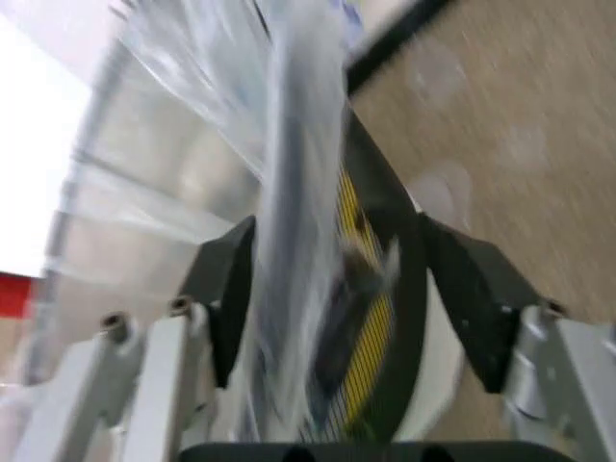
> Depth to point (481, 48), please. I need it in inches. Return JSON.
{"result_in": 15.5}
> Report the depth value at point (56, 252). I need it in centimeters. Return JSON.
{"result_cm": 23.5}
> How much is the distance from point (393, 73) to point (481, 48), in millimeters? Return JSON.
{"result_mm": 116}
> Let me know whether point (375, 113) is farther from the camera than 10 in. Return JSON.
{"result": true}
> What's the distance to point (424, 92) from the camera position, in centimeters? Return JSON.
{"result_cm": 42.7}
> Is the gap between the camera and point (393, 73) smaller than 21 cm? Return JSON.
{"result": false}
